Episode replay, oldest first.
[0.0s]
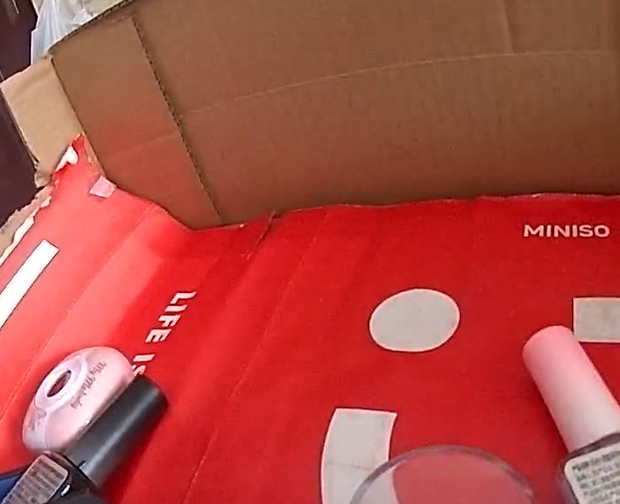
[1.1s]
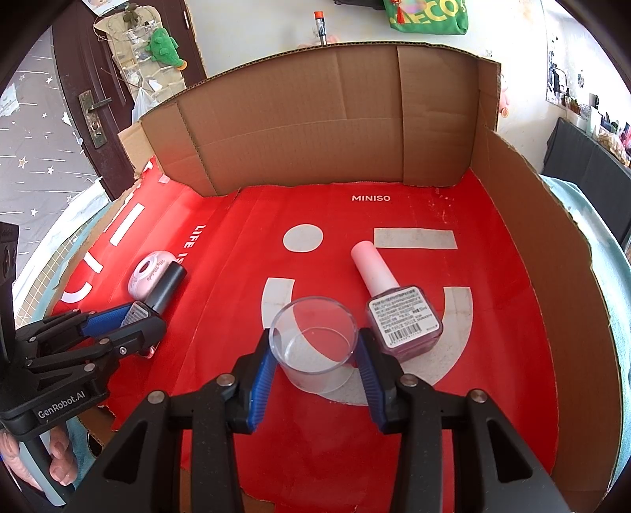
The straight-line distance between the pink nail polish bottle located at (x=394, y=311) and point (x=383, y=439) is 2.6 inches.
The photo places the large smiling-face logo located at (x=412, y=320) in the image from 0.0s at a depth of 7.4 inches.
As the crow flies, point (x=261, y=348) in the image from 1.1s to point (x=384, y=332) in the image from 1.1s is 2.2 inches.
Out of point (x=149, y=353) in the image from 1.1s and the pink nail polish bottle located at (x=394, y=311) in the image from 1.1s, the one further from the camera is point (x=149, y=353) in the image from 1.1s.
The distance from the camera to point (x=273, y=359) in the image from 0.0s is 7.6 inches.
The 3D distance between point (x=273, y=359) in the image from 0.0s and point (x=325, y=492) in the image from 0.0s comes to 2.5 inches.
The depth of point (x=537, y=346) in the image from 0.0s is 5.6 inches.
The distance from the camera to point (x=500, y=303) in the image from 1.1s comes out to 4.6 inches.
